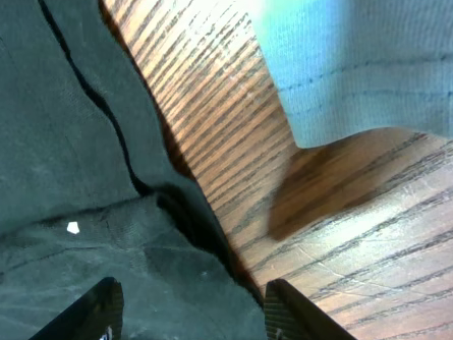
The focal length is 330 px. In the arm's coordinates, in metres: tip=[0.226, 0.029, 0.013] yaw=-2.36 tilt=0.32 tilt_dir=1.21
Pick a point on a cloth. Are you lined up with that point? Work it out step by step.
Cloth: pixel (17, 151)
Where the gripper would land: (212, 241)
Offset right in the picture ≈ -0.076 m
Offset up in the picture ≈ 0.022 m
Picture right, in the arm's axes = (cos(yaw), sin(yaw)) = (cos(-2.36), sin(-2.36)) = (-0.710, -0.704)
Picture up, in the arm's axes = (-sin(yaw), cos(yaw)) = (0.704, -0.710)
Move = offset right × picture right + offset up × picture up = -0.076 × (-0.710, -0.704) + 0.022 × (0.704, -0.710) = (0.069, 0.038) m
Target = tip + move = (0.226, 0.029) + (0.069, 0.038) = (0.295, 0.067) m
Distance to move = √(0.069² + 0.038²) = 0.079 m
Lined up (within 0.02 m)? 0.079 ≥ 0.02, so no
